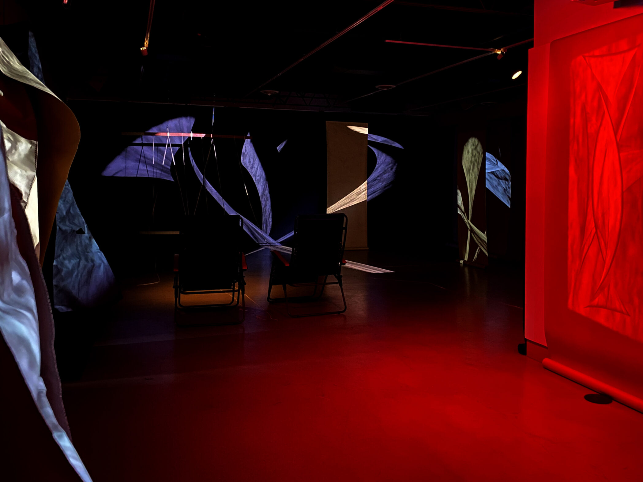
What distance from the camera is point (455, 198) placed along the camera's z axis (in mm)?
12181

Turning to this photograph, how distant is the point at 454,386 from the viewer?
331cm

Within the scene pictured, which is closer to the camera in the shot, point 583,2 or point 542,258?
point 583,2

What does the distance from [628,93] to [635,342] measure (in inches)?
54.5

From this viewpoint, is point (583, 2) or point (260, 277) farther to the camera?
point (260, 277)

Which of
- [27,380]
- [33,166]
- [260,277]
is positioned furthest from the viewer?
[260,277]

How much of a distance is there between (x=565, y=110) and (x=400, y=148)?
8.27 m

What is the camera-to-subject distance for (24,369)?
61 cm

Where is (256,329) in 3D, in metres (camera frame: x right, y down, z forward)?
(-0.57, 0.78, 4.73)

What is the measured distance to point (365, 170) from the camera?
10939 millimetres

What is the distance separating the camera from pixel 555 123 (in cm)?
353

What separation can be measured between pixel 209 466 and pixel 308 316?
288 cm

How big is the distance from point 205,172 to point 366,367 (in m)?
7.09

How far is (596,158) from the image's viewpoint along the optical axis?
3.20m

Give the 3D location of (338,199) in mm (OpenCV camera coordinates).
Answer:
(338, -836, 10722)

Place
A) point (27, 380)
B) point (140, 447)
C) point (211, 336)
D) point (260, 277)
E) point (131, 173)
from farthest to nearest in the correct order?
point (131, 173) → point (260, 277) → point (211, 336) → point (140, 447) → point (27, 380)

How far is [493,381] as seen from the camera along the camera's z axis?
342 centimetres

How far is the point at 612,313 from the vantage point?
3097 mm

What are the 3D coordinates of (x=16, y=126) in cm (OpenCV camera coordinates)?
(-49, -19, 88)

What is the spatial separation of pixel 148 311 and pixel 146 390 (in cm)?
222

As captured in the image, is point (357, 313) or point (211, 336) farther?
point (357, 313)

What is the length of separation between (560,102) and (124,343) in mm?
3679

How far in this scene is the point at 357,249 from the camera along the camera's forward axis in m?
10.8
